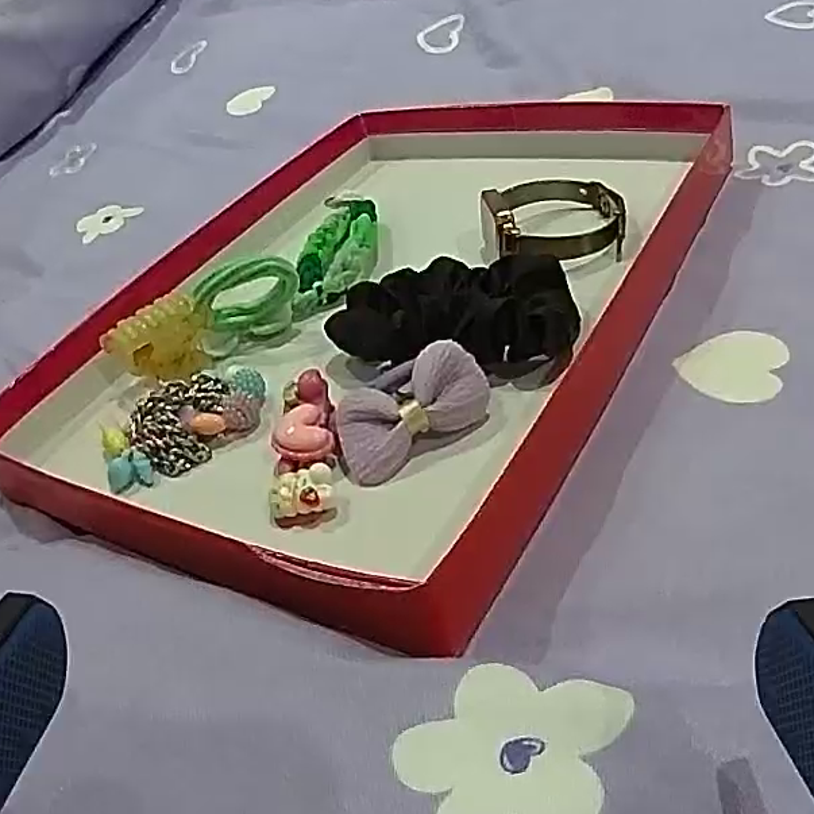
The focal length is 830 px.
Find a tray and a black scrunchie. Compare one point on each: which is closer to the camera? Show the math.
Tray: at (421, 594), depth: about 16.7 cm
Black scrunchie: at (510, 308), depth: about 26.1 cm
Compare the depths: 16.7 < 26.1
Closer: tray
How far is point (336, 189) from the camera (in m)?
0.442
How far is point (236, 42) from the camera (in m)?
0.650
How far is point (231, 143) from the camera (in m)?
0.523
